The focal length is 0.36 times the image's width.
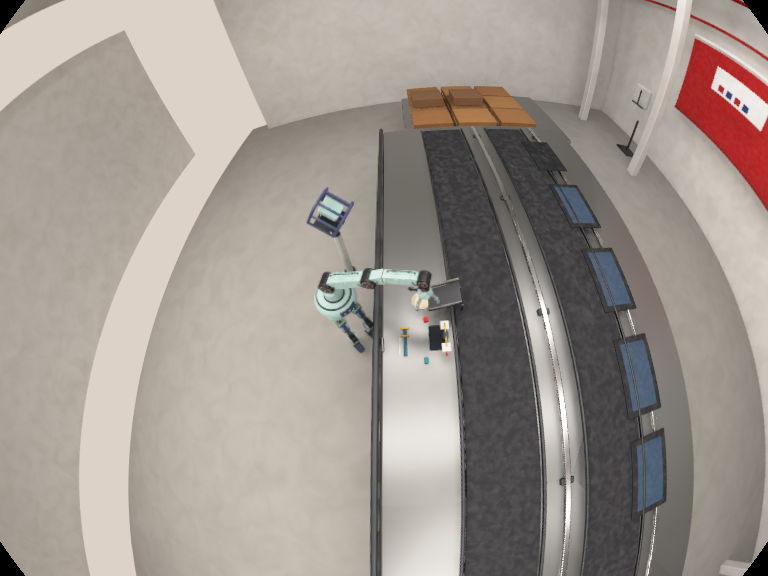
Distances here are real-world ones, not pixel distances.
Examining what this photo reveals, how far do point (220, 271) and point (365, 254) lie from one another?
7.562ft

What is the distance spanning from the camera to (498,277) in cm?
197.4

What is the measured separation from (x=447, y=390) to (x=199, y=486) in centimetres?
312.9

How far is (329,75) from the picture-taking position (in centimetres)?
508.9

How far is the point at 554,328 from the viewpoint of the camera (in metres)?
1.743

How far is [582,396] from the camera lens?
1.422 meters

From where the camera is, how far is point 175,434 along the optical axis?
8.267 ft

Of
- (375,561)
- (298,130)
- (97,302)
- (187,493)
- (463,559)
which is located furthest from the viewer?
(298,130)

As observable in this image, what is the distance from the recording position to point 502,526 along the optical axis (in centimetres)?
111.8

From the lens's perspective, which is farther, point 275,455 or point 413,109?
point 413,109

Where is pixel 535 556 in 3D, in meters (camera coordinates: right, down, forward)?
(0.937, 1.661, 0.943)

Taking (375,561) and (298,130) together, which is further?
(298,130)

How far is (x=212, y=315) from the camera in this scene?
334.9 centimetres

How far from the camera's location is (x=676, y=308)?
2250 mm

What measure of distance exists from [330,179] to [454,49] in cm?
430.3

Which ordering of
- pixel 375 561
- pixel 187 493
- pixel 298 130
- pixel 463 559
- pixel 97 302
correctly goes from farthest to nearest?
1. pixel 298 130
2. pixel 97 302
3. pixel 187 493
4. pixel 375 561
5. pixel 463 559

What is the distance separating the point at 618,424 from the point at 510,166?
8.678 feet

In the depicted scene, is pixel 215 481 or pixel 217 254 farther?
pixel 217 254

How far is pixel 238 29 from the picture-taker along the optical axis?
3664mm

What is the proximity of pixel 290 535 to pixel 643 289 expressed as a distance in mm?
4075

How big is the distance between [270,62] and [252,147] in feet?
7.303

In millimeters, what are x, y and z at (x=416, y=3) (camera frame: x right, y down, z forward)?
(672, -5882, 3534)

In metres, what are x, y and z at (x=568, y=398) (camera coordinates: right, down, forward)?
(1.244, 0.745, 1.479)
